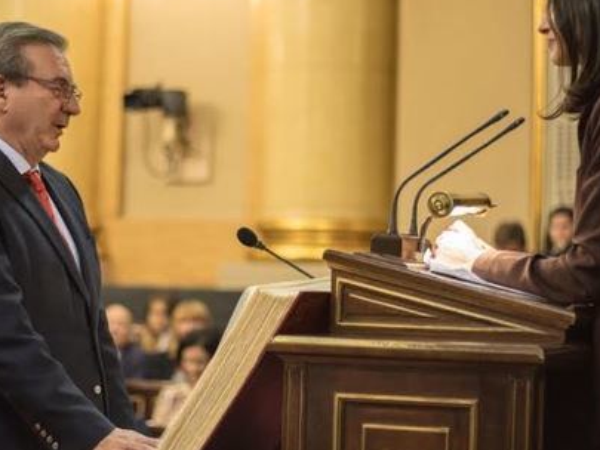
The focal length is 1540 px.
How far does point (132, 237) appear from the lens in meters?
10.4

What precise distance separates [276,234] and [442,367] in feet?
24.0

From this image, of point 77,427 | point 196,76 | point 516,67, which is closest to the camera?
point 77,427

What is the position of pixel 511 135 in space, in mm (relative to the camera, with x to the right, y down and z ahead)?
(1189, -503, 8659)

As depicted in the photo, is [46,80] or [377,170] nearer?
[46,80]

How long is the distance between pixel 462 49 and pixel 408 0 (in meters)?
0.44

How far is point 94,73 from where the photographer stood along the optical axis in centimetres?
1037

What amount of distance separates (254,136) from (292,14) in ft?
3.78

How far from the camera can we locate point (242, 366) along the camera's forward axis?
197 cm

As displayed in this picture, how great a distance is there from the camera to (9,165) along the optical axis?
8.30 ft

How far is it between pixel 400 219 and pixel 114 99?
273 cm

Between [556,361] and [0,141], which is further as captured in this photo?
[0,141]

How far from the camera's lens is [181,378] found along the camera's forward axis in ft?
23.1

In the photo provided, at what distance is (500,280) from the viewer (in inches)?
79.3

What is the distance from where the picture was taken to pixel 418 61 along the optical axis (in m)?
8.84

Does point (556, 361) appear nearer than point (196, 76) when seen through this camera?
Yes

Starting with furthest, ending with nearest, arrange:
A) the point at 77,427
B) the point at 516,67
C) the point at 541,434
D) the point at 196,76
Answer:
the point at 196,76, the point at 516,67, the point at 77,427, the point at 541,434

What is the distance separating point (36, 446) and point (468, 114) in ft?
21.3

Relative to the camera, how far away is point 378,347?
1.88m

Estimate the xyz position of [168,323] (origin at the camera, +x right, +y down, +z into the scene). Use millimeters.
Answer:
(-773, 578, 9031)

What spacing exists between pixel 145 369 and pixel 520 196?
2.32 m

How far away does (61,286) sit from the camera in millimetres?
2504

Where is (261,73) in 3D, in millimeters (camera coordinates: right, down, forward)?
(-249, -983, 10005)
